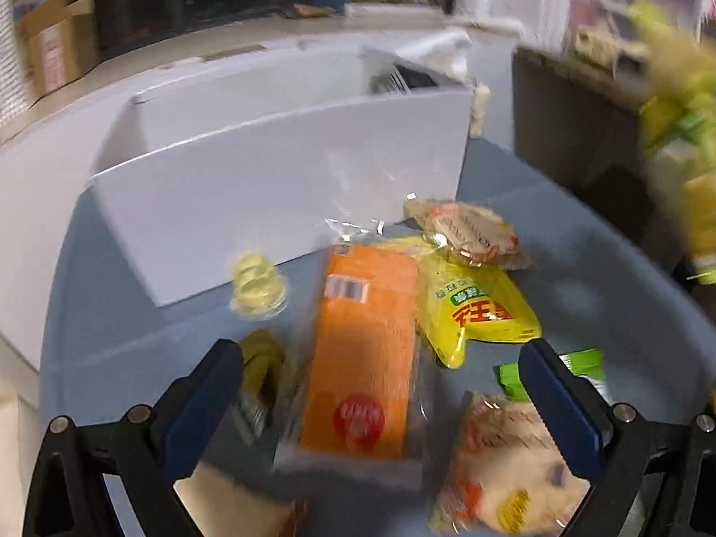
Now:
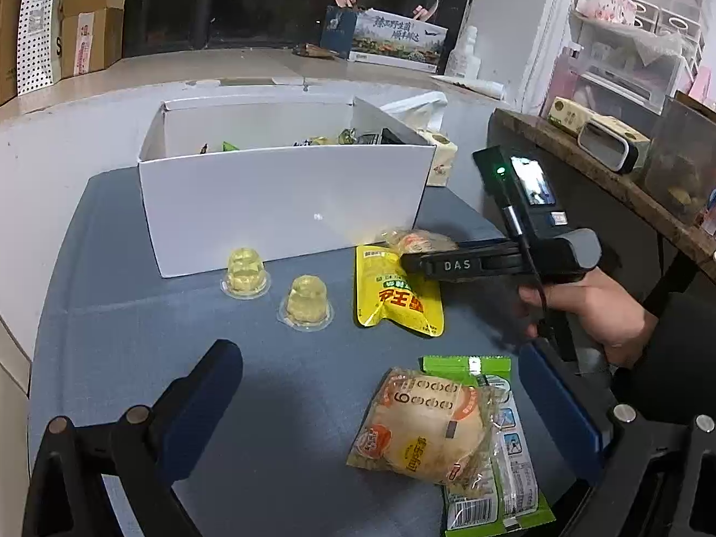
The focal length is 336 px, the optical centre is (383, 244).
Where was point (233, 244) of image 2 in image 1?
[236, 252]
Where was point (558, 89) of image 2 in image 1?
[579, 21]
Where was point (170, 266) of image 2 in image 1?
[164, 291]
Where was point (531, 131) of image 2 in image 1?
[561, 67]
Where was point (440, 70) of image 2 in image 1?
[447, 13]
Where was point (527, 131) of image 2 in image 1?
[557, 68]
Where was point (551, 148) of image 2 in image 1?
[586, 84]
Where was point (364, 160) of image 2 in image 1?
[390, 115]
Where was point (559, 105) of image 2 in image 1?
[583, 38]
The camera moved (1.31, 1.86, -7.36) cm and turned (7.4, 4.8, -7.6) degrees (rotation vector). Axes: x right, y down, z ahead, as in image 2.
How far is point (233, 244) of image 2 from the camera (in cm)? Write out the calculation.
Same point in image 1: (236, 252)
Lens distortion: too large to triangulate
Depth ≈ 29.1 cm
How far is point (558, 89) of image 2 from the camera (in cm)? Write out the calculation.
Same point in image 1: (579, 21)
Lens distortion: too large to triangulate
Depth ≈ 75.7 cm
